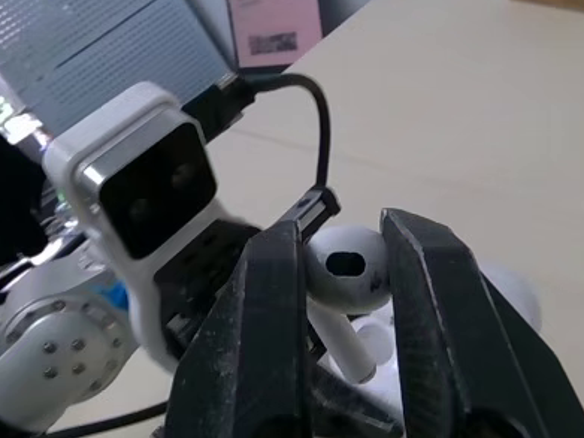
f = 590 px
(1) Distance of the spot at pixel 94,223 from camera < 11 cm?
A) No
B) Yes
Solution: A
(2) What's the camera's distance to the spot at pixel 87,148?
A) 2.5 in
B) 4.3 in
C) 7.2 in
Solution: C
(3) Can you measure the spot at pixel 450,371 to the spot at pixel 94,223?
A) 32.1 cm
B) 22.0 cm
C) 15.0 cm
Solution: C
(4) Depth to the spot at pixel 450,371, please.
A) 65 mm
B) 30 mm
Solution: A
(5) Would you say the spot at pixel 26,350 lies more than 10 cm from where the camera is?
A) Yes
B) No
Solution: A
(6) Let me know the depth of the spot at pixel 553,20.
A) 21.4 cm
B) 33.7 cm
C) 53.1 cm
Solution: C
